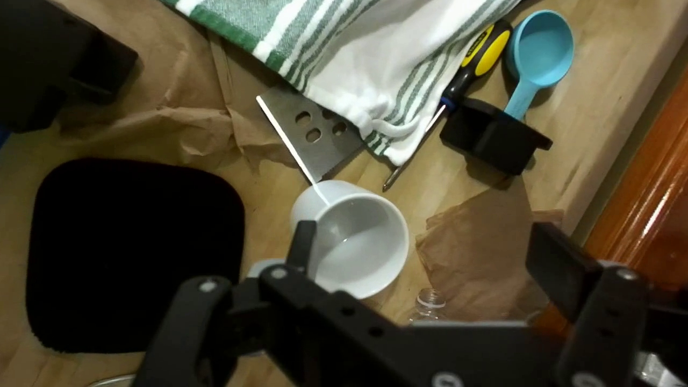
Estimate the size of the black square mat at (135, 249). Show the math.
Physical size ≈ 16.5 cm
Edges: (128, 352), (142, 162)
Apparent size = √((142 − 128)² + (352 − 162)²) = 191 px
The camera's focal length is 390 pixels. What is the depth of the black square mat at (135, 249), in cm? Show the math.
Depth = focal length × physical size ÷ apparent size = 390 × 16.5 ÷ 191 = 33.7 cm
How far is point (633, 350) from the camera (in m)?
0.080
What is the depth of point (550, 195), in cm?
45.7
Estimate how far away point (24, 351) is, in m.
0.323
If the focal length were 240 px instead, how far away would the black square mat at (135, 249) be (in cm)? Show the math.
Depth = focal length × physical size ÷ apparent size = 240 × 16.5 ÷ 191 = 20.7 cm
